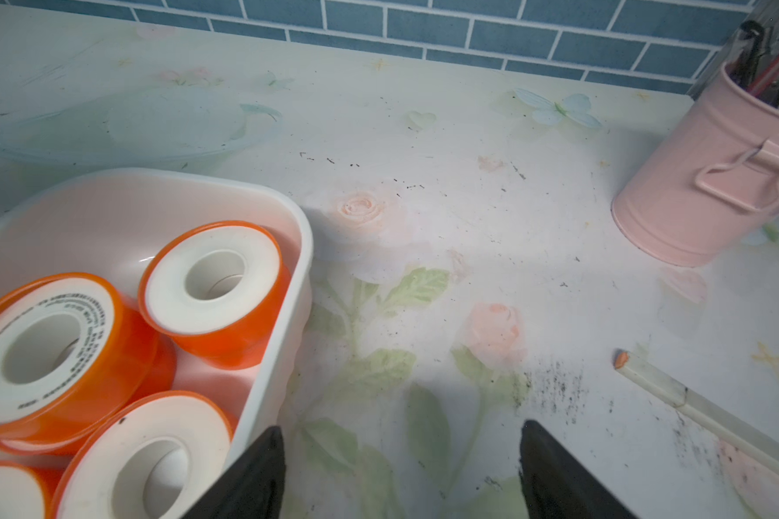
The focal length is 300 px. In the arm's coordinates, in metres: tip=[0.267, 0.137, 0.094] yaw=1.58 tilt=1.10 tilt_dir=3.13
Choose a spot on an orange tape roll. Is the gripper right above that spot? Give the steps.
Orange tape roll: pixel (213, 284)
Spot straight below the gripper: (390, 462)
Gap right in the image ≈ -0.111 m
Gap up in the image ≈ 0.083 m
Image right, in the arm's axes = (cos(yaw), sin(yaw)) = (cos(1.58), sin(1.58)) = (-0.009, 1.000)
Image up, in the arm's axes = (-sin(yaw), cos(yaw)) = (-1.000, -0.009)
Move = gap right × image right + gap up × image up = -0.111 × (-0.009, 1.000) + 0.083 × (-1.000, -0.009) = (-0.082, -0.112) m
Goal = tip + move = (0.267, 0.137) + (-0.082, -0.112) = (0.185, 0.025) m
Distance to move = √((-0.082)² + (-0.112)²) = 0.139 m
Lined up (within 0.02 m)? 0.139 ≥ 0.02, so no
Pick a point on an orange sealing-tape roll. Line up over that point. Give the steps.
Orange sealing-tape roll: pixel (158, 379)
Spot straight below the gripper: (390, 462)
Gap right in the image ≈ -0.131 m
Gap up in the image ≈ 0.033 m
Image right, in the arm's axes = (cos(yaw), sin(yaw)) = (cos(1.58), sin(1.58)) = (-0.009, 1.000)
Image up, in the arm's axes = (-sin(yaw), cos(yaw)) = (-1.000, -0.009)
Move = gap right × image right + gap up × image up = -0.131 × (-0.009, 1.000) + 0.033 × (-1.000, -0.009) = (-0.032, -0.131) m
Goal = tip + move = (0.267, 0.137) + (-0.032, -0.131) = (0.235, 0.006) m
Distance to move = √((-0.032)² + (-0.131)²) = 0.135 m
Lined up already (within 0.02 m)? 0.135 ≥ 0.02, so no
